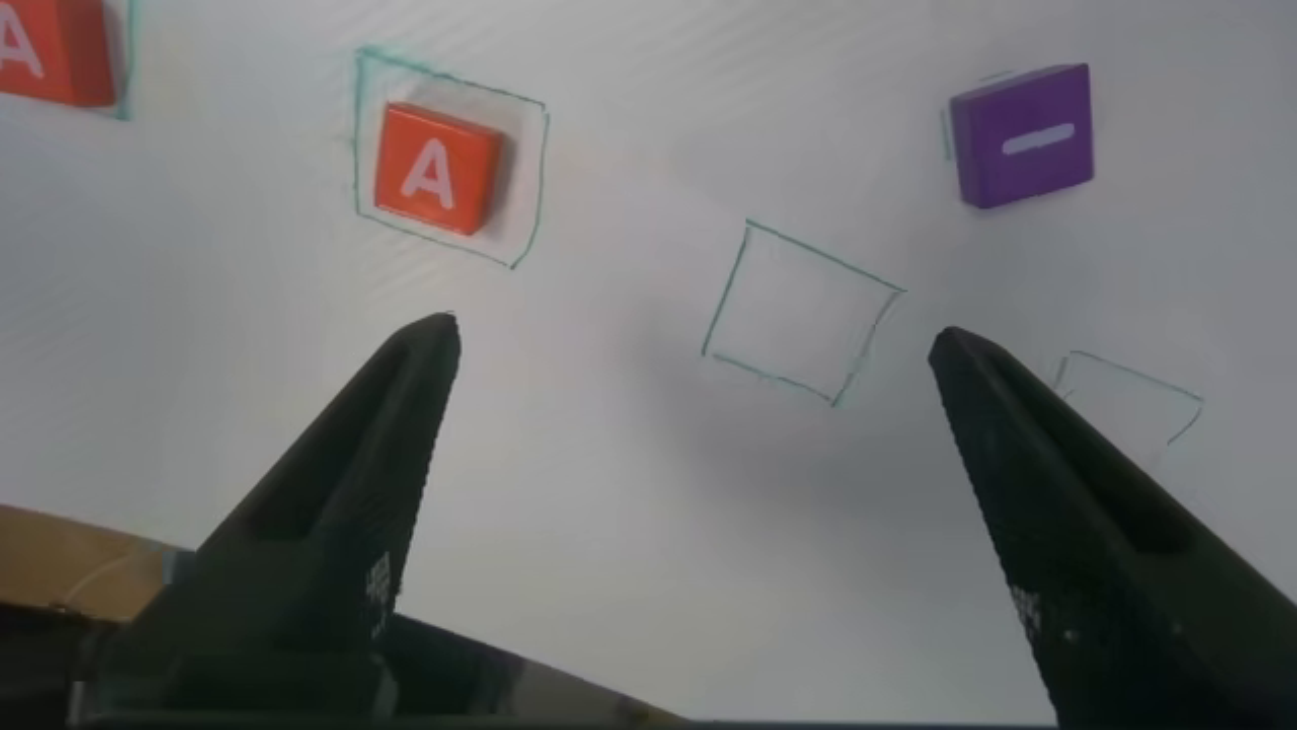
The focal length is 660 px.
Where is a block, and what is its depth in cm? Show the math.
Location: (1020, 120)
Edges: (1010, 78), (1041, 193)
Size in pixels = √((1041 - 1010)² + (193 - 78)²) = 119 px
Actual size ≈ 3.1 cm
Depth = focal length × actual size / size in pixels = 660 × 3.1 / 119 = 17.2 cm
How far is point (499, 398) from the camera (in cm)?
22.9
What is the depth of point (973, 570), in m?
0.243
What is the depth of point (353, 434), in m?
0.094
